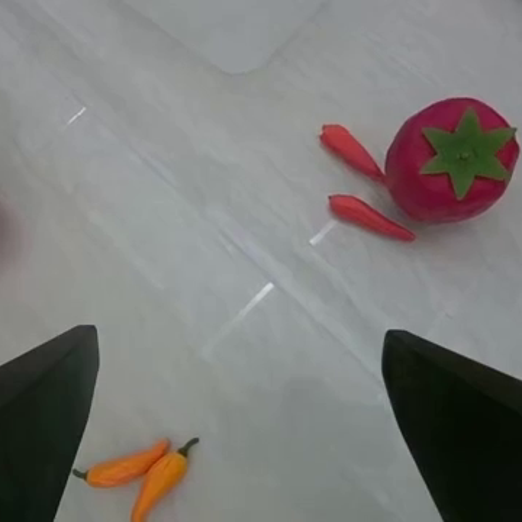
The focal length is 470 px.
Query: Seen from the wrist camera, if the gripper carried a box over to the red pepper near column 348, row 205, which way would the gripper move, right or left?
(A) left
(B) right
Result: (B)
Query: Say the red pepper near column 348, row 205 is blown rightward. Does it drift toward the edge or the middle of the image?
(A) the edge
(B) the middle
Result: (A)
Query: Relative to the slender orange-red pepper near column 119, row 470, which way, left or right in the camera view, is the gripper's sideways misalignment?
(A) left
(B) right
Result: (B)
